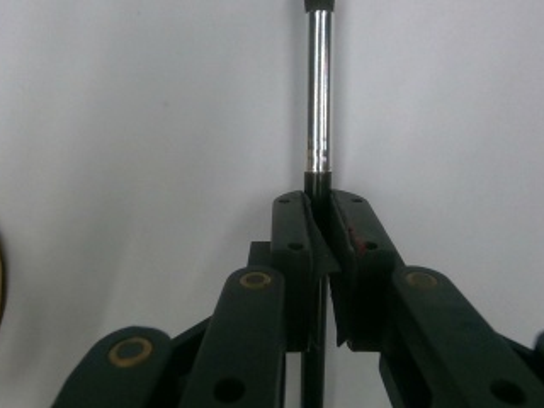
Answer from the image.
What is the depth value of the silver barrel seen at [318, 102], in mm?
The silver barrel seen at [318, 102] sits about 98 millimeters away.
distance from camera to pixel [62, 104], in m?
Roughly 0.109 meters from the viewpoint.
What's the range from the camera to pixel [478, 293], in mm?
That's 112 millimeters.
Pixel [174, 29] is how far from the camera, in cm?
I'd estimate 10.4 centimeters.
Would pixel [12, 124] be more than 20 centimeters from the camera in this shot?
no
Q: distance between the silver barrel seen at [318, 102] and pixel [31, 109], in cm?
Around 8.4 centimeters.
